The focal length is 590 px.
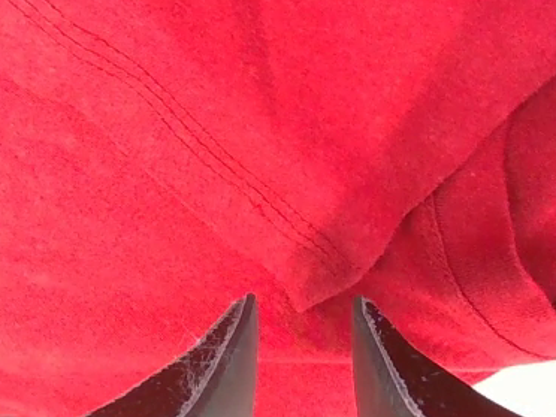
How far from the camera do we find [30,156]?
0.16 m

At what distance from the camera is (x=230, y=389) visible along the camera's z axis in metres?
0.10

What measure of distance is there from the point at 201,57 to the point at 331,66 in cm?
3.1

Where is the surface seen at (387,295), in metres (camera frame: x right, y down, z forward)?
(0.032, 0.025, 0.166)

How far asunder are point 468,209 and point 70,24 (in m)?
0.11

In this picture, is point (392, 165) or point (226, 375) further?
point (392, 165)

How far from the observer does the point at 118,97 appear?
0.15m

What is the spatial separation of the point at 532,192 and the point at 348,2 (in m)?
0.07

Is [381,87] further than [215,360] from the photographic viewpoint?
Yes

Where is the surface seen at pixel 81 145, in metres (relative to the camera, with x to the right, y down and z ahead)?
(-0.052, -0.017, 0.159)

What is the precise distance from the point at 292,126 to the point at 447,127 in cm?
3.9

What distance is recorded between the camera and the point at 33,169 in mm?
163

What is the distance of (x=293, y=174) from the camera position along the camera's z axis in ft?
0.51

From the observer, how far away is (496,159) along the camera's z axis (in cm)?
15.1

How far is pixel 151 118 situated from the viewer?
0.494 ft

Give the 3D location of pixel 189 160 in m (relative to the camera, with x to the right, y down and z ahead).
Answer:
(-0.023, -0.012, 0.154)

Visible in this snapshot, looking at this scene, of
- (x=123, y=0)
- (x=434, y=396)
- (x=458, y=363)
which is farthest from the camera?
(x=458, y=363)

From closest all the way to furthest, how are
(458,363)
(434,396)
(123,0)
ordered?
(434,396) < (123,0) < (458,363)

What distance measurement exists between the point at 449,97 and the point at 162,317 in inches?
4.18

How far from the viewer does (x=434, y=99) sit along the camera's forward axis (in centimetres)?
14.4

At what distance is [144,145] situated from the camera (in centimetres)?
15.6

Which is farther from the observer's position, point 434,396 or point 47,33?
point 47,33

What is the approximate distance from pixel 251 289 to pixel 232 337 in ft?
0.20
